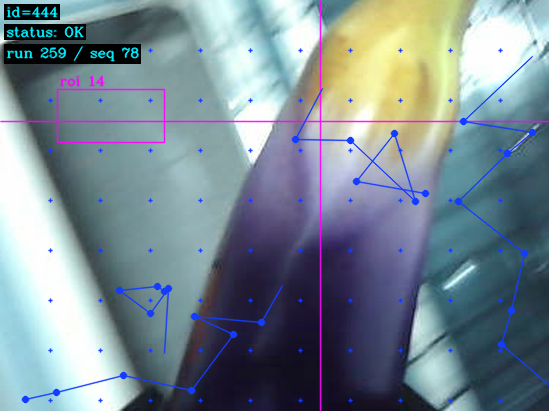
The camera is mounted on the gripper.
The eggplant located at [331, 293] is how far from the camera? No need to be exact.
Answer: 0.09 meters
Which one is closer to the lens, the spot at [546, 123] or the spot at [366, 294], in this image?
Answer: The spot at [366, 294]
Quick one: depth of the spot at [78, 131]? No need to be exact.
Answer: 0.30 meters
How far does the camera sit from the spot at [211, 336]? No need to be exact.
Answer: 0.09 meters
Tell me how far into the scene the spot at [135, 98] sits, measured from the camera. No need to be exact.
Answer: 0.31 meters
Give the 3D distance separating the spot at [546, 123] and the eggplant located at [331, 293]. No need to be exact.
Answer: 0.28 meters
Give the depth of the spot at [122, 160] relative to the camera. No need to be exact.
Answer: 0.30 meters
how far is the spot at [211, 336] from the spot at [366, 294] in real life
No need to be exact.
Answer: 0.02 meters
